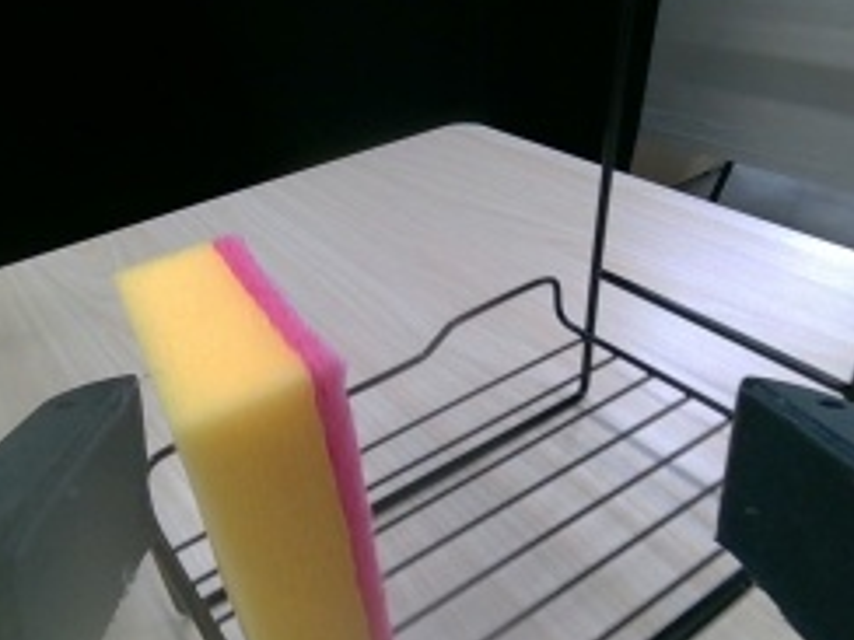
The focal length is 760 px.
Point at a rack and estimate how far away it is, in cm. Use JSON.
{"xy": [544, 470], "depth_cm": 30.7}
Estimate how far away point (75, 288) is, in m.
0.49
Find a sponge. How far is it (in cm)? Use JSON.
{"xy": [246, 372], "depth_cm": 13.2}
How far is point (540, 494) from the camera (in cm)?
29.5
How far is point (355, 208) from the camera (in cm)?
54.0
